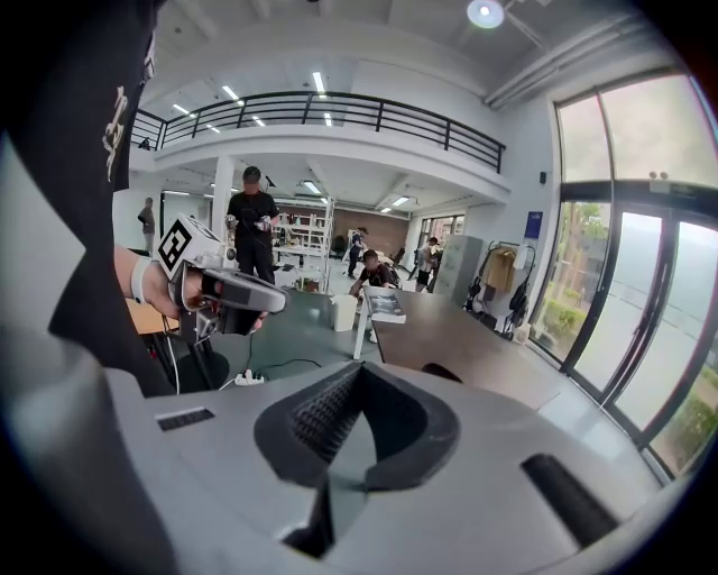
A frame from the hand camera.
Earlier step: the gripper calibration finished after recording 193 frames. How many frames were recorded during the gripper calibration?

193 frames

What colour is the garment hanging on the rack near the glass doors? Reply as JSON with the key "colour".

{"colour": "tan"}

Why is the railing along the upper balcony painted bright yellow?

It isn't yellow; the railing is black.

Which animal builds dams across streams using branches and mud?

The beaver

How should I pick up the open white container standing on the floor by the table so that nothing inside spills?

Keep it upright, holding both sides.

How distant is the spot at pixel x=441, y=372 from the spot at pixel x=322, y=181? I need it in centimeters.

About 496.7 centimetres

